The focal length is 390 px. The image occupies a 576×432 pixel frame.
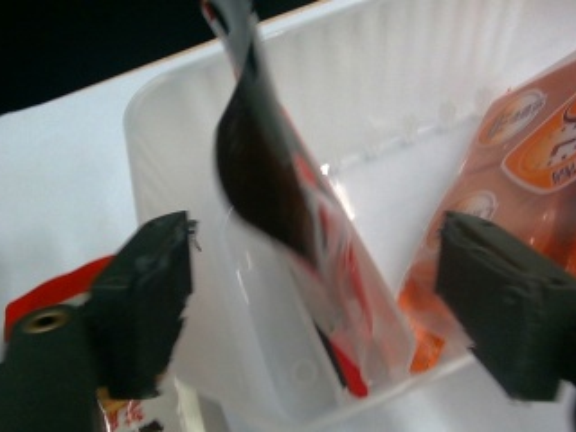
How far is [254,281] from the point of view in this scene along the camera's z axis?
20.7 cm

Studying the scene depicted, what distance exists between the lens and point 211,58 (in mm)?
171

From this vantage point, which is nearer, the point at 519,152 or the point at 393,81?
the point at 519,152

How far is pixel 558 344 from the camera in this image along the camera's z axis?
0.217 feet

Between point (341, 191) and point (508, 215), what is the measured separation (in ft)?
0.331

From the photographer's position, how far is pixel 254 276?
0.686 ft

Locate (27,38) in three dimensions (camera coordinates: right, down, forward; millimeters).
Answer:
(-446, -304, 657)

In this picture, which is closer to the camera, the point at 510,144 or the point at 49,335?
the point at 49,335

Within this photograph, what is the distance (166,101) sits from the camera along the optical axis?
6.71 inches

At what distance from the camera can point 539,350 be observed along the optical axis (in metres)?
0.066

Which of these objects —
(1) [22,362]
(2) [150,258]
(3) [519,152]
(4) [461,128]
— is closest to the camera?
(1) [22,362]

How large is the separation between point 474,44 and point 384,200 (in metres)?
0.098

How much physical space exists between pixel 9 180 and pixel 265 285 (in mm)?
216

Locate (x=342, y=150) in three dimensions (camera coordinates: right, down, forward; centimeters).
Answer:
(3.3, -3.9, 23.6)

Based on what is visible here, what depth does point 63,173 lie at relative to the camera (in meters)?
0.277

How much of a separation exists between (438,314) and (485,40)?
0.155m

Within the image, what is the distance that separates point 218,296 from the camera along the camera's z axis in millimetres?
206

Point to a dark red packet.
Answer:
[288,207]
